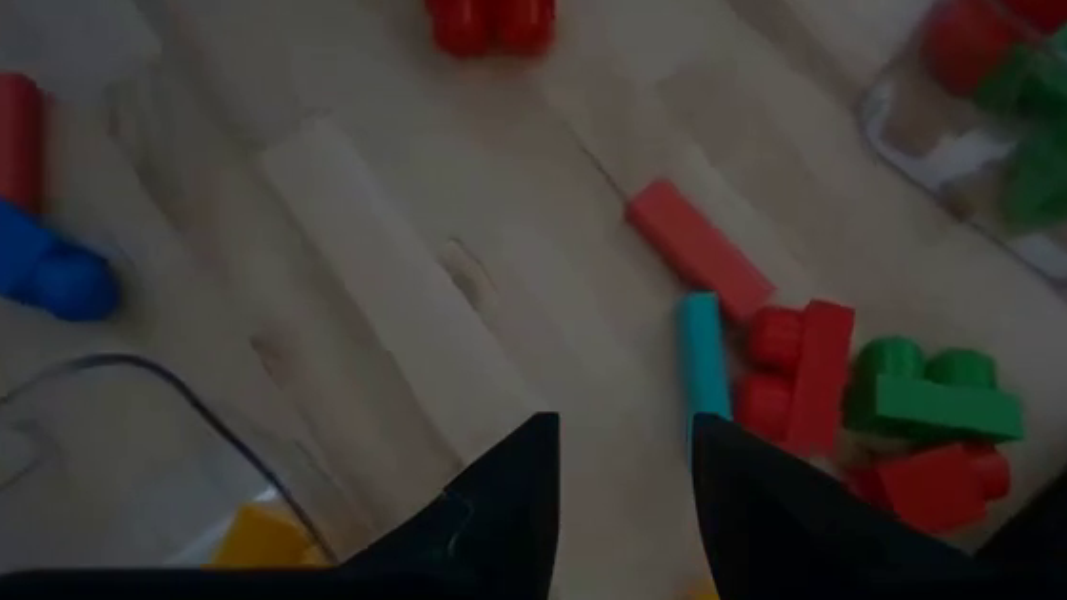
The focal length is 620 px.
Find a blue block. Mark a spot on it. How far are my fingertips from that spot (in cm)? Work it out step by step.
Where the fingertips would meet: at (631, 435), depth ≈ 10.9 cm
Blue block: at (29, 267), depth ≈ 25.8 cm
Forward = object depth - fingertip depth = 25.8 - 10.9 = 14.9 cm
Right of the fingertips ≈ -23.9 cm
Down from the fingertips ≈ -4.5 cm
Distance = sqrt(forward^2 + right^2 + down^2) = sqrt(14.9^2 + (-23.9)^2 + (-4.5)^2) = 28.5 cm
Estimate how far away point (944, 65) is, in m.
0.313
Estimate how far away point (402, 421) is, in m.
0.280
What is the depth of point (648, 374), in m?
0.288
